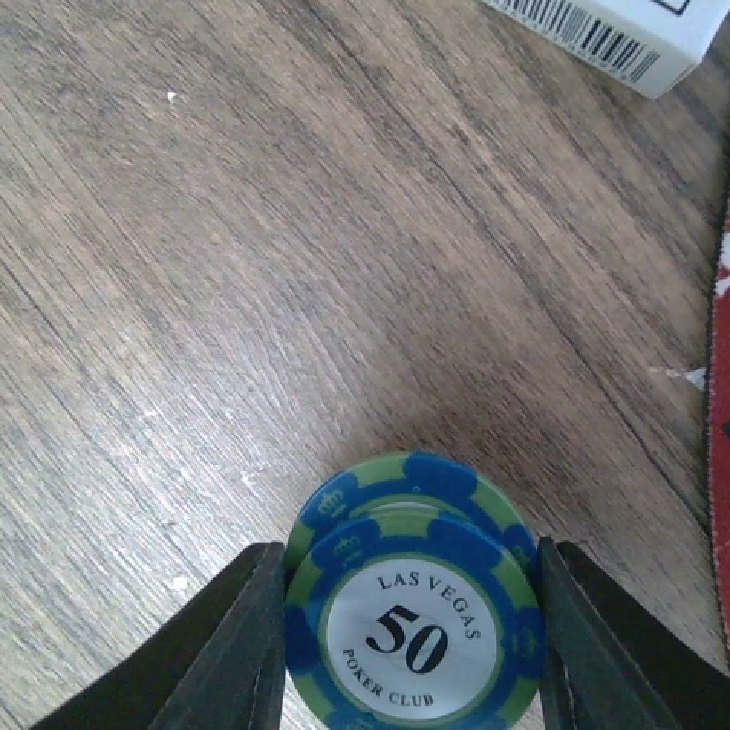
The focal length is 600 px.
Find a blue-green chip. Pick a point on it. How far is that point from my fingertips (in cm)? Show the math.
Where the fingertips would meet: at (410, 578), depth ≈ 9.5 cm
Blue-green chip: at (415, 626), depth ≈ 8.6 cm
Ahead = object depth - fingertip depth = 8.6 - 9.5 = -0.9 cm
Right of the fingertips ≈ 0.1 cm
Down from the fingertips ≈ 0.4 cm
Straight-line distance = sqrt(ahead^2 + right^2 + down^2) = sqrt((-0.9)^2 + 0.1^2 + 0.4^2) = 1.0 cm
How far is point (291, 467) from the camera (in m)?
0.116
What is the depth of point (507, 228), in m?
0.109
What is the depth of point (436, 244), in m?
0.110
